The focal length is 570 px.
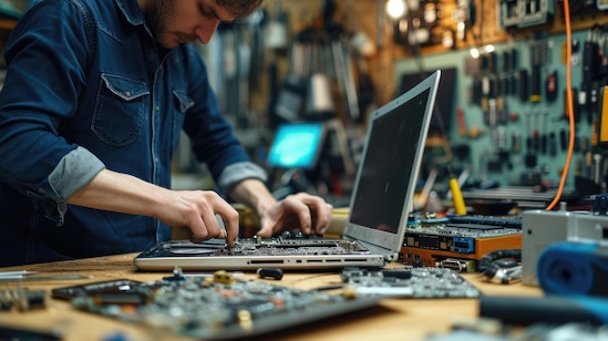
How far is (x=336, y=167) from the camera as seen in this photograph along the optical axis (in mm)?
3703

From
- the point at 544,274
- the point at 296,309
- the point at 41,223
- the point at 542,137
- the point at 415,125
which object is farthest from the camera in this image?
the point at 542,137

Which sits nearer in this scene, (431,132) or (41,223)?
(41,223)

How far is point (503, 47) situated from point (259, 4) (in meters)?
1.67

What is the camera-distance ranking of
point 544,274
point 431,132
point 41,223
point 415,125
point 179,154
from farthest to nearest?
point 179,154 → point 431,132 → point 41,223 → point 415,125 → point 544,274

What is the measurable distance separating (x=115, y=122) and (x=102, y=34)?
22 cm

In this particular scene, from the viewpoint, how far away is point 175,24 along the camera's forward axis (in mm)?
1563

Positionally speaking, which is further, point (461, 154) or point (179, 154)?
point (179, 154)

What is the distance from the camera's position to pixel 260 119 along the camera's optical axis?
462cm

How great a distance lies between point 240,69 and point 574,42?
2.80 metres

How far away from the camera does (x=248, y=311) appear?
2.27ft

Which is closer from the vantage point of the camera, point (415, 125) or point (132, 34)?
point (415, 125)

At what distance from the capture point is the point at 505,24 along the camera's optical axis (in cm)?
277

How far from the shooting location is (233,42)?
4.81 meters

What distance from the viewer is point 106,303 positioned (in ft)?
2.58

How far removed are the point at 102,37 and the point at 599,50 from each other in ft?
6.31

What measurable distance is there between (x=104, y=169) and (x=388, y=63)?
279 cm

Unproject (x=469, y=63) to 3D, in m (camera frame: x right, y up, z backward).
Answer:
(0.87, 0.56, -3.02)

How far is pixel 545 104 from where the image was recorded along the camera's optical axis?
2.65m

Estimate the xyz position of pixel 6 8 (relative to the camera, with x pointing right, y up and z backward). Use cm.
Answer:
(-180, 98, -345)

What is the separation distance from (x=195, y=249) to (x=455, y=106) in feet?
7.31

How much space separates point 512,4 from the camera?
2.72 meters

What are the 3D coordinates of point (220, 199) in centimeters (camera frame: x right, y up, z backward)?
(-17, -6, -116)
